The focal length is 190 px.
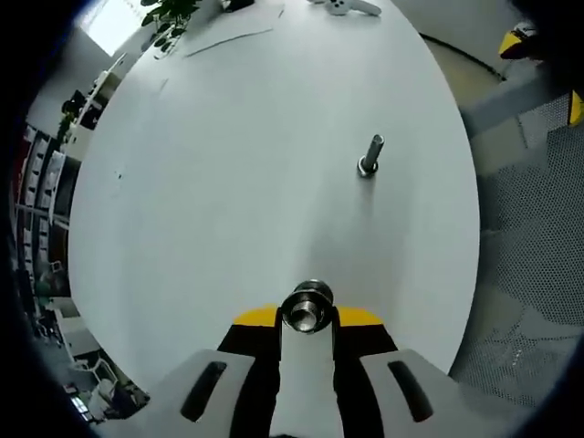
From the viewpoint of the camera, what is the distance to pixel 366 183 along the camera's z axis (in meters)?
0.184

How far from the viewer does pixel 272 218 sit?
192 mm

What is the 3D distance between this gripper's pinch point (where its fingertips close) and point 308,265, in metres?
0.058

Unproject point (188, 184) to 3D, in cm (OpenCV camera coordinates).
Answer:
(-14.9, -4.8, 21.4)

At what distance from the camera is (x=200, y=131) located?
22.4 cm

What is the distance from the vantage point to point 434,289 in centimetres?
16.0

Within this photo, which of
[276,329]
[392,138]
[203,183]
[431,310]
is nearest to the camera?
[276,329]

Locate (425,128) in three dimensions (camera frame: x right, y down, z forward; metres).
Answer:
(0.150, -0.116, 0.183)

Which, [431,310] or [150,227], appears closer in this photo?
[431,310]

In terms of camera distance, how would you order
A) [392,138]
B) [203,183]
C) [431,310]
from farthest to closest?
[203,183], [392,138], [431,310]

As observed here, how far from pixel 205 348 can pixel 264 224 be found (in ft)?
0.594

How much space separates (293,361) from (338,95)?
0.318m

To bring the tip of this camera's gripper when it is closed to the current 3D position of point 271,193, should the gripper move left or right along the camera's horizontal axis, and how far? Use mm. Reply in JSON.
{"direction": "left", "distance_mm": 31}

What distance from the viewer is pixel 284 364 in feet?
0.559

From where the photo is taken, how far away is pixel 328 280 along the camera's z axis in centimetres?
17.7

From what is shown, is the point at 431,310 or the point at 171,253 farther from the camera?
the point at 171,253

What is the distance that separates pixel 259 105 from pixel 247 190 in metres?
0.120

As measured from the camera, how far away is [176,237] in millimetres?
207

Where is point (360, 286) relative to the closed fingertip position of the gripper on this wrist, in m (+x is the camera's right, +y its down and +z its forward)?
(0.057, 0.012, 0.048)

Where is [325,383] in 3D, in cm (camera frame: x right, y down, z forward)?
(2.4, 18.4, 16.1)

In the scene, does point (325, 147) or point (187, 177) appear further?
point (187, 177)

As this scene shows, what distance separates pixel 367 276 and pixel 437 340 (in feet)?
0.420

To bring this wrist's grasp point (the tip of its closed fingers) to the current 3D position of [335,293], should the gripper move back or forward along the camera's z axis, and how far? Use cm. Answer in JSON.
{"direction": "forward", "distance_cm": 5.1}

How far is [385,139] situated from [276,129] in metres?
0.125

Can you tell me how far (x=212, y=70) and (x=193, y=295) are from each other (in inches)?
14.96

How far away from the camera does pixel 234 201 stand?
0.659ft

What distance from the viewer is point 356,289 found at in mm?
173
